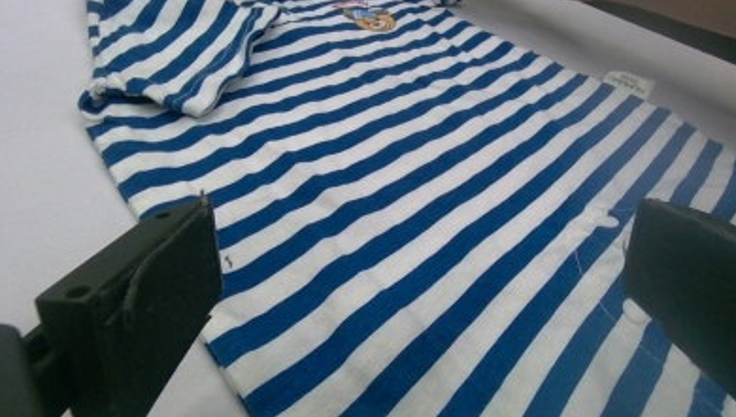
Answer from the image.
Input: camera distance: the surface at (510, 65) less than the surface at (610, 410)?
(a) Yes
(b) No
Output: b
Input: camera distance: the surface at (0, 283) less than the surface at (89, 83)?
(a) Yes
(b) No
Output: a
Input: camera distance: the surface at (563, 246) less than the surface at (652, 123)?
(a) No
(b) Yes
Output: b
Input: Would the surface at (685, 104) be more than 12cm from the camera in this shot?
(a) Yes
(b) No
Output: a
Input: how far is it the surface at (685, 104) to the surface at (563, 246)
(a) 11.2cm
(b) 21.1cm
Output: b
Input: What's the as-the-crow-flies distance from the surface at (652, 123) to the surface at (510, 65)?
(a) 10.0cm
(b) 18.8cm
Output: a
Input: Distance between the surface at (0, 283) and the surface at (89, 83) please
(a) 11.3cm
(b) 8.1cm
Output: a
